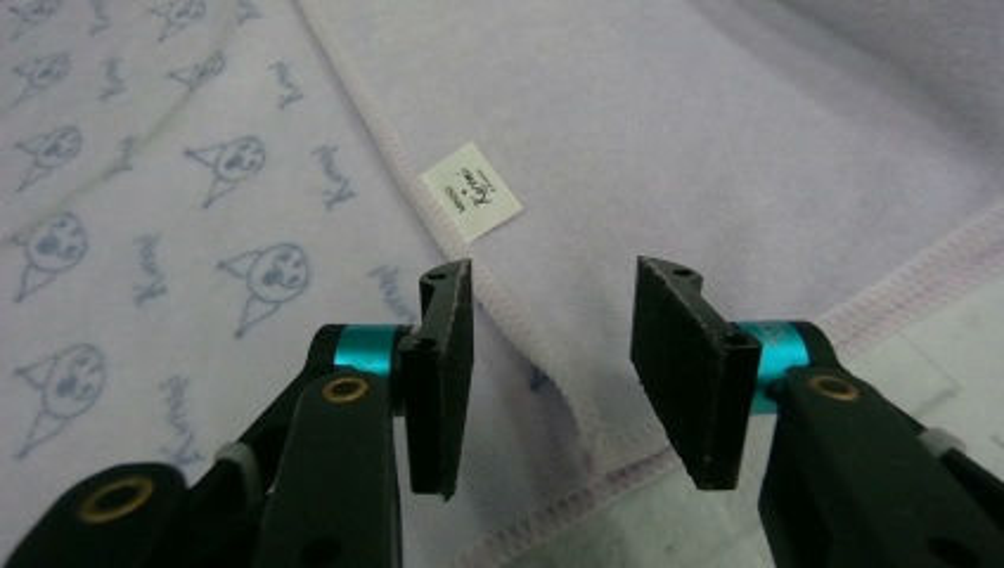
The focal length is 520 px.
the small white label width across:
22 mm.
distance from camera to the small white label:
166 mm.
